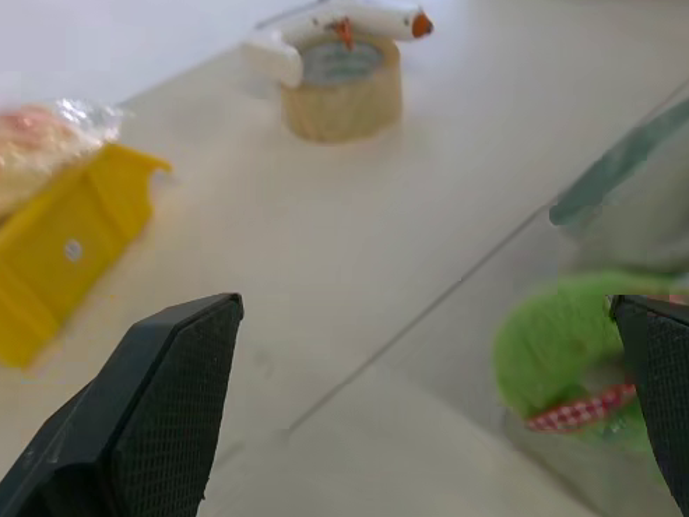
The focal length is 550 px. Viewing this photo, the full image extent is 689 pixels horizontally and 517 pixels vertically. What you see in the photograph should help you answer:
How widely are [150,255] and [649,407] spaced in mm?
361

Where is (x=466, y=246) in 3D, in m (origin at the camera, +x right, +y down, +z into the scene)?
(0.077, -0.007, 0.347)

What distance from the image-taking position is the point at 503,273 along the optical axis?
0.328 m

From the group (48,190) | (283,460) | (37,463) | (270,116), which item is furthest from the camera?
(270,116)

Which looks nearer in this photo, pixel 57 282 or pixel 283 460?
pixel 283 460

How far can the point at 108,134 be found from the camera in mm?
354

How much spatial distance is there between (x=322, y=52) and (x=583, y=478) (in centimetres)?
36.1

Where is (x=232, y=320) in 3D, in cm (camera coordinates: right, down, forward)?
(-2.0, 1.1, 10.0)

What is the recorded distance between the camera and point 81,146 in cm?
34.0

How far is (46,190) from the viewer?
327 mm

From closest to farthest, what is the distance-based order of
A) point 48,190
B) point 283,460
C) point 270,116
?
1. point 283,460
2. point 48,190
3. point 270,116

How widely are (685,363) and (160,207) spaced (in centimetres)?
40.3

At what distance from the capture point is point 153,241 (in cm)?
40.4

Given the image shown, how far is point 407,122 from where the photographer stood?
0.456 m

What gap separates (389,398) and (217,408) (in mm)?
204

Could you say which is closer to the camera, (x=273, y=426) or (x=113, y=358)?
(x=113, y=358)

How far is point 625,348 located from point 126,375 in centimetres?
8.0

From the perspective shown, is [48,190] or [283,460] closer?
[283,460]

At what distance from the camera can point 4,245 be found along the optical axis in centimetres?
31.0

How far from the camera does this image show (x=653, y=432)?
0.084 metres

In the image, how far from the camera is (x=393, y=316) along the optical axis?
318 millimetres

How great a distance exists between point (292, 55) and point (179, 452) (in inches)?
15.16

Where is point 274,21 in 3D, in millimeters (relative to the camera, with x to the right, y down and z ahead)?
(-56, -193, 455)
